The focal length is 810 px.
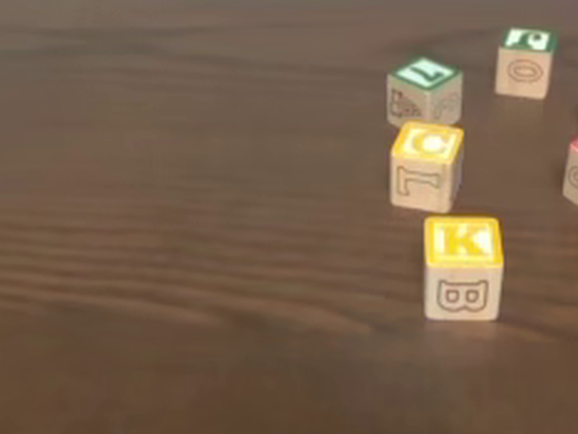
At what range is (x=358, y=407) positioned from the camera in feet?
0.97

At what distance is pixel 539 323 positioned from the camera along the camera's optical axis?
321 mm

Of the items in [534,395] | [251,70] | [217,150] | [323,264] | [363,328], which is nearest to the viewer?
[534,395]

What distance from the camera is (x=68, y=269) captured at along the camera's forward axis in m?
0.37

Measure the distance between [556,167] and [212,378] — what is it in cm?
20.7

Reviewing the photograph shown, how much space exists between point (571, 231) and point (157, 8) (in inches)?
14.26

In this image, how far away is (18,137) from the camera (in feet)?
1.53

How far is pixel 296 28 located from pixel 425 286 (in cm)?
28.3

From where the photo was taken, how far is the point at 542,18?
54.1cm

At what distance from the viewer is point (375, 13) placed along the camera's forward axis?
56.3cm

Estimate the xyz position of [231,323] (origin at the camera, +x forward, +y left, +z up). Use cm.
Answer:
(33.6, 2.3, -4.4)

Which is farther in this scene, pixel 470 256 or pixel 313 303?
pixel 313 303

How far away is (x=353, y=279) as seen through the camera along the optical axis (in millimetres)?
350

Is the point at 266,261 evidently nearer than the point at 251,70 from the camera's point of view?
Yes

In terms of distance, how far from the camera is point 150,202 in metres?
0.41

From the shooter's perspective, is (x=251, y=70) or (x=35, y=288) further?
(x=251, y=70)

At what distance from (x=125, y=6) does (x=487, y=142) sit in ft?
1.02

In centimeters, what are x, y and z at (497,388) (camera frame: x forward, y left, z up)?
(29.7, -7.8, -6.4)

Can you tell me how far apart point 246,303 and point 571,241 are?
0.486ft

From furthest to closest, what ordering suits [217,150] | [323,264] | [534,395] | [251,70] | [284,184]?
[251,70]
[217,150]
[284,184]
[323,264]
[534,395]

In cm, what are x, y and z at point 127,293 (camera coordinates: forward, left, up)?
(35.5, 6.9, -3.3)

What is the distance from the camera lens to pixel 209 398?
306 mm

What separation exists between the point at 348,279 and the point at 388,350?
4.5cm
